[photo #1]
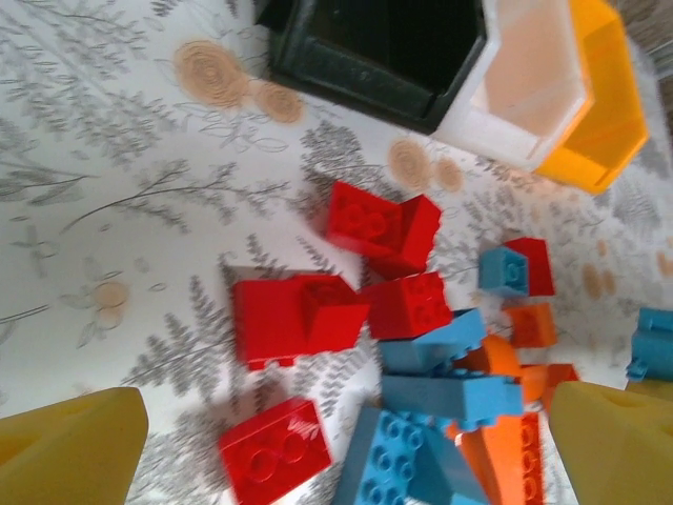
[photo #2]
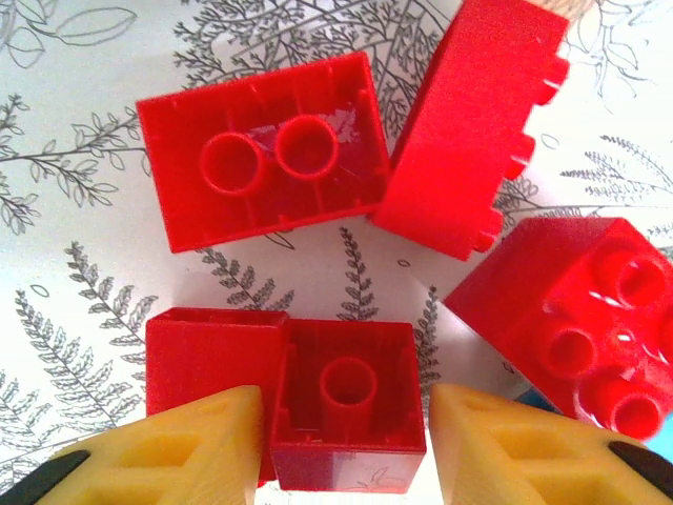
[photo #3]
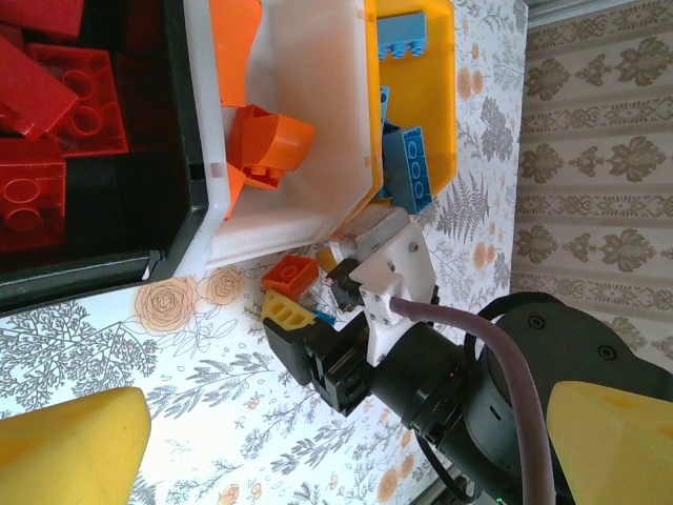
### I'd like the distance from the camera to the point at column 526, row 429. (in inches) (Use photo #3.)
4.8 in

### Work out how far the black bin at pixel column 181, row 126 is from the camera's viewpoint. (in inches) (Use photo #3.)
6.8 in

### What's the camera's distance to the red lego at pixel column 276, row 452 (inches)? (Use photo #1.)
7.1 in

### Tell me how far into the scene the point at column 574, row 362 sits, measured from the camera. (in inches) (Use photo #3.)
6.2 in

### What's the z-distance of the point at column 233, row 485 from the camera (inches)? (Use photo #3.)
12.1 in

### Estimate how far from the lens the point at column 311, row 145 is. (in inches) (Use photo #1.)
9.9 in

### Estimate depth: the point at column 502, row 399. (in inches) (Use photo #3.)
6.1 in

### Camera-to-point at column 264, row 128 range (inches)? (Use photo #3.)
9.5 in

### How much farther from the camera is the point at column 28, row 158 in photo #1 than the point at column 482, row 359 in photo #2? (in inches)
2.3 in

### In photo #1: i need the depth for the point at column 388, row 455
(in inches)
8.2 in

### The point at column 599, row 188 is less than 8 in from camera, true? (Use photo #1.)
no

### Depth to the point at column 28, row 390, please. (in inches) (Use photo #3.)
8.1 in

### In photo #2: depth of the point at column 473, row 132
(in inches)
2.9 in

